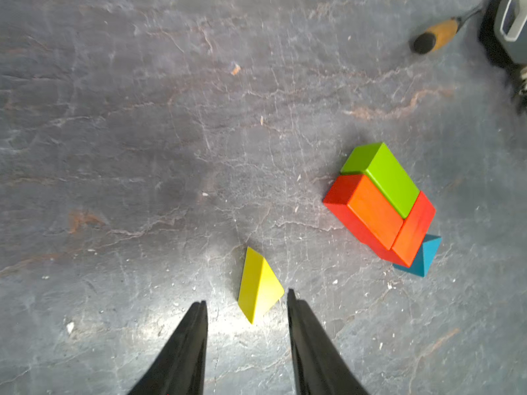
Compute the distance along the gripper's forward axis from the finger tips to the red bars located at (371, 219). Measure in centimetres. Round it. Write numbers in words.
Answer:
eight centimetres
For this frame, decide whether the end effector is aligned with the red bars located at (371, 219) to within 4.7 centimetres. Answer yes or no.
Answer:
no
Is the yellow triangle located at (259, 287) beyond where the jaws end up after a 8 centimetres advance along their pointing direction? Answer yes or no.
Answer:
no
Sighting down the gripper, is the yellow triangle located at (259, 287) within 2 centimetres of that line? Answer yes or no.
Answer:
no
